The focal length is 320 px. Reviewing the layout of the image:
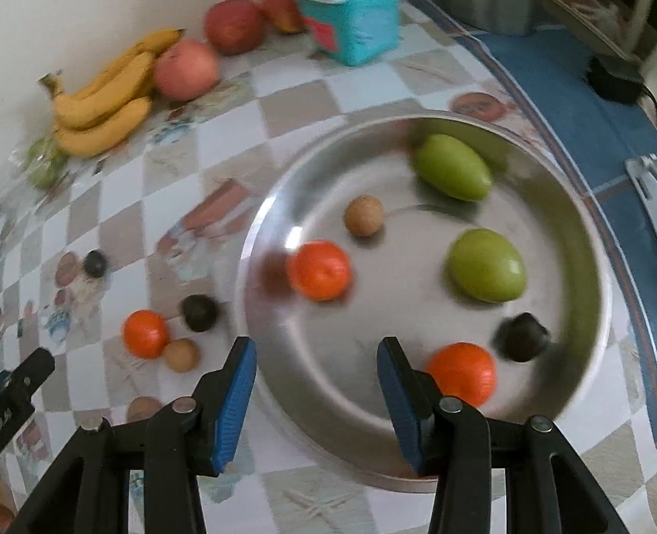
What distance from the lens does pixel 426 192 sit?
0.702ft

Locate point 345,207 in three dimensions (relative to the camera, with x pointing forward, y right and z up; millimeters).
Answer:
(220, 12, 42)

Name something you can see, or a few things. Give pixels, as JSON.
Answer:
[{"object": "tray", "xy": [590, 239]}]

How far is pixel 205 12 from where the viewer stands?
303 mm

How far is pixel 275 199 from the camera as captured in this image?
7.91 inches

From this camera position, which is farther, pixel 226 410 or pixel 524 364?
pixel 524 364

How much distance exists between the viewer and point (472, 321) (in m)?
0.18

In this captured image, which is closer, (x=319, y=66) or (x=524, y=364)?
(x=524, y=364)

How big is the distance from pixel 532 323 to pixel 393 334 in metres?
0.09

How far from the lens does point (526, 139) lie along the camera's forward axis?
211mm

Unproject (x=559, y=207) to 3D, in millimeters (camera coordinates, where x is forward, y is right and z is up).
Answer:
(169, 155, 39)

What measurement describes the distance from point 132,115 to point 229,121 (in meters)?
0.13

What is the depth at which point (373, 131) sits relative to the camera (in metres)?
0.20

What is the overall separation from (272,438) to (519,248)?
0.21 m

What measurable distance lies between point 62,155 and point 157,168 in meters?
0.24

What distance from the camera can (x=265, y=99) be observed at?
0.27 m

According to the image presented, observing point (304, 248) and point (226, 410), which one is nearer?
point (226, 410)

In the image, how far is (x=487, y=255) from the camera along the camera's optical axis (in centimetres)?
16.0
